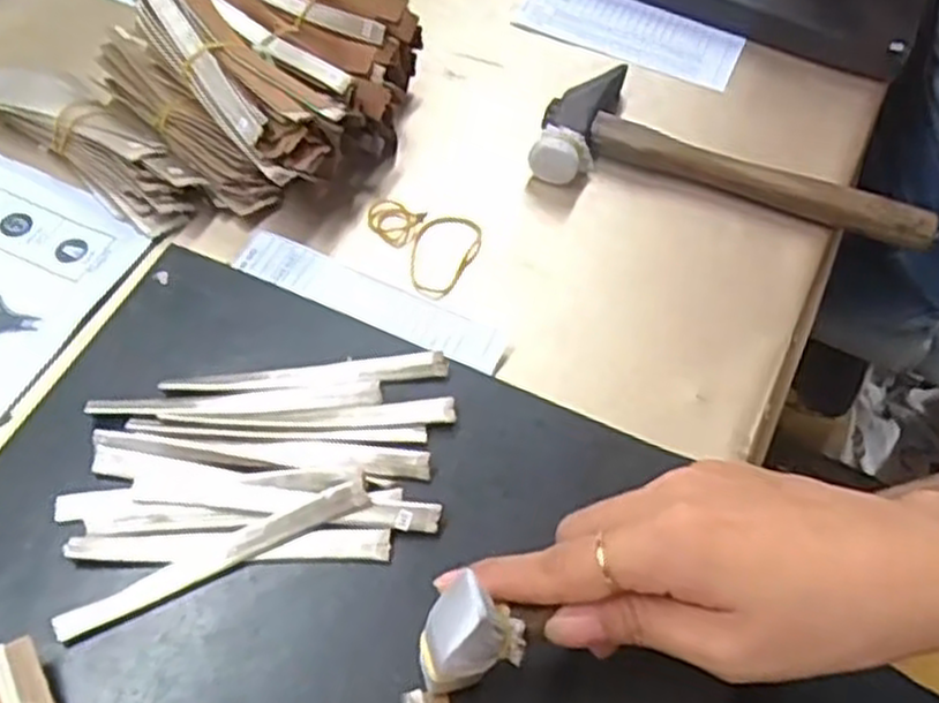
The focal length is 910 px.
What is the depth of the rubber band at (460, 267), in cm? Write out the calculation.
Edge pixels: (441, 217), (441, 298)
Real size ≈ 4.3 cm
Apparent size = 298 - 217 = 81 px
Distance = focal length * real size / apparent size = 910 * 4.3 / 81 = 48.3 cm
